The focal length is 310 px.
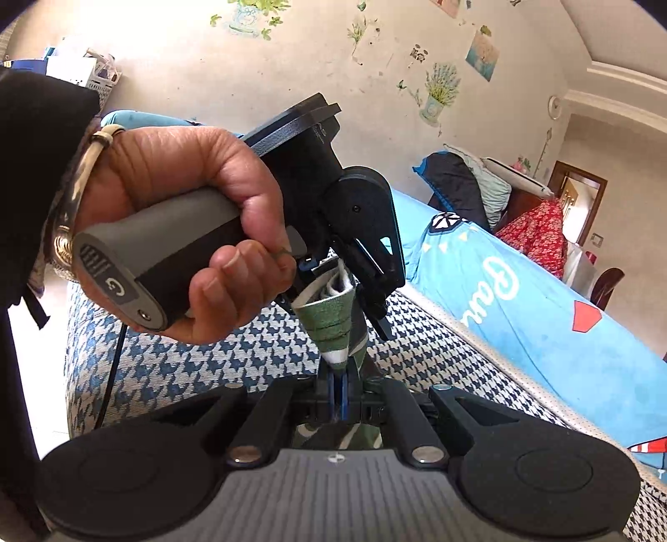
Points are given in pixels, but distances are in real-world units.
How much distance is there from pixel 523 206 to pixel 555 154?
208.5 cm

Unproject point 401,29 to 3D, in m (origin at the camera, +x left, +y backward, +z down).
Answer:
(-0.389, -1.319, -1.526)

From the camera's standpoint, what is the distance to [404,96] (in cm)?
157.3

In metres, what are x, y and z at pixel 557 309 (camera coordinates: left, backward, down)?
(-0.380, -0.432, 0.034)

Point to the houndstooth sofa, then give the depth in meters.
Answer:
[200, 367], 0.247 meters

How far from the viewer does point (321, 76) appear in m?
1.329

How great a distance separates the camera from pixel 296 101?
1.352 meters

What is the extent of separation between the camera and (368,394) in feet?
0.316

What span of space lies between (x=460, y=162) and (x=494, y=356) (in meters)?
1.409

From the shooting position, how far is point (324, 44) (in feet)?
4.046

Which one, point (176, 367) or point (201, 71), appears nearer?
point (176, 367)

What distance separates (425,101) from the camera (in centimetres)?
164.0

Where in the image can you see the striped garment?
[336,329]

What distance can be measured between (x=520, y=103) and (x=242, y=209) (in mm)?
2896

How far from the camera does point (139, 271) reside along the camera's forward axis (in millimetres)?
85

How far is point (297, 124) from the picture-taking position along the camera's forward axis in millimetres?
141

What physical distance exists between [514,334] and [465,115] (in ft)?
6.434

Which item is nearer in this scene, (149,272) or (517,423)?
(517,423)

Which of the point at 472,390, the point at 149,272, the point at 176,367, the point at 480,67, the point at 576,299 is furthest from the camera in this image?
the point at 480,67
